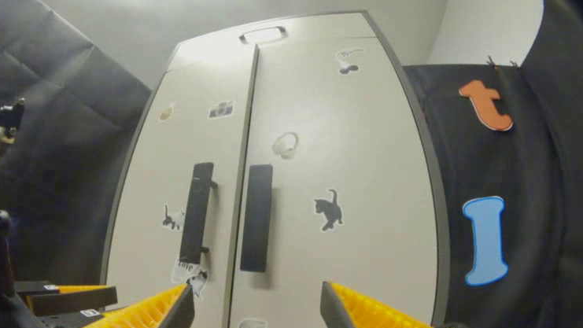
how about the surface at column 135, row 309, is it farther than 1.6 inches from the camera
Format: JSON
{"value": true}

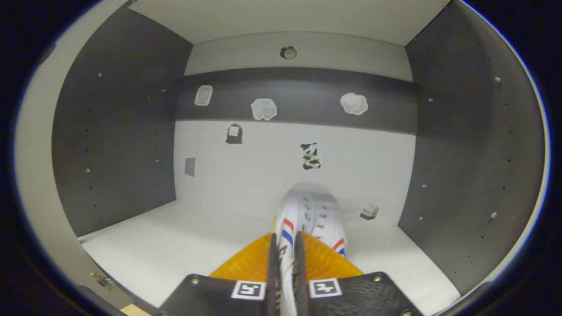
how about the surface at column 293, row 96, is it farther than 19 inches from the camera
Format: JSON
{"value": false}

